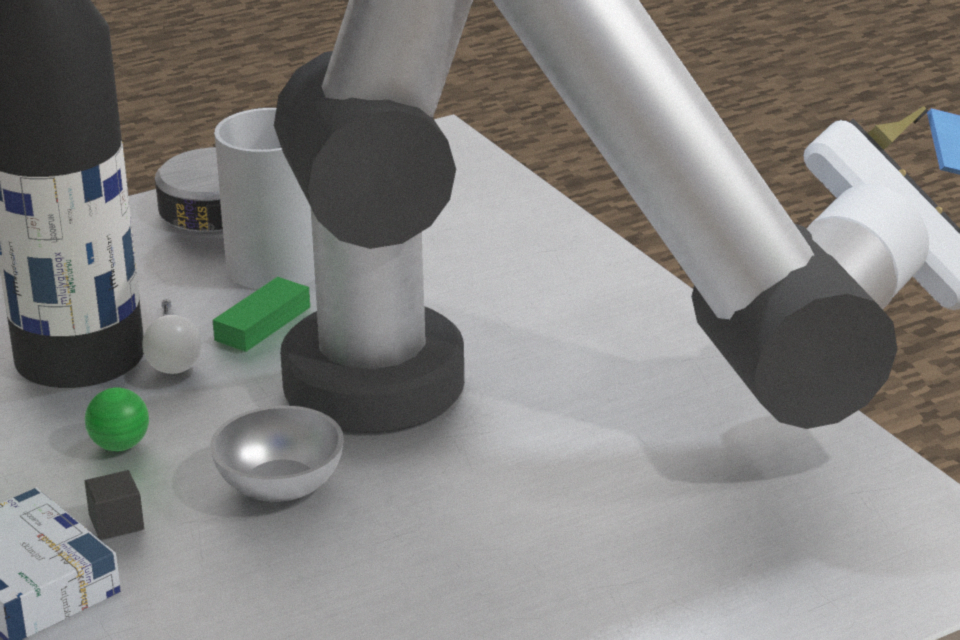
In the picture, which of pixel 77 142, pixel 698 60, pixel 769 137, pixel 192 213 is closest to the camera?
pixel 77 142

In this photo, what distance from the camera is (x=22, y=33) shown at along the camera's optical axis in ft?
4.102

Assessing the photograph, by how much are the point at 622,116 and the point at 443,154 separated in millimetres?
113

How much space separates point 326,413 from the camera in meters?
1.312

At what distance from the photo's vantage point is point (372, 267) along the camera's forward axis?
1280 millimetres

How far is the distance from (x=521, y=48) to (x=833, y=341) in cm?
239.9

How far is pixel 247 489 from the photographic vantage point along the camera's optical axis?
1.229 metres

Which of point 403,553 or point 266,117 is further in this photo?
point 266,117

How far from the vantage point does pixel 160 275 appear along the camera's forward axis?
1.499m

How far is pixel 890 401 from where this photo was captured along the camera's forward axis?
8.433ft

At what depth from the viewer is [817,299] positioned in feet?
3.903

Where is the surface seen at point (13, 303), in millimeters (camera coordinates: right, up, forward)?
(-304, 11, 1351)

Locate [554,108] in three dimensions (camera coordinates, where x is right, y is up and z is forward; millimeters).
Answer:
(120, 341, 3340)

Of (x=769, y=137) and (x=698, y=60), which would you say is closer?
(x=769, y=137)

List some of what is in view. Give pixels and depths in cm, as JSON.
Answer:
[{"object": "ball", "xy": [172, 344], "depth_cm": 135.8}]

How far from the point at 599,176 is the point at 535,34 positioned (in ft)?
6.335

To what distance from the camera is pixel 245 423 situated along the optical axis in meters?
1.281

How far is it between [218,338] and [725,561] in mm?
409
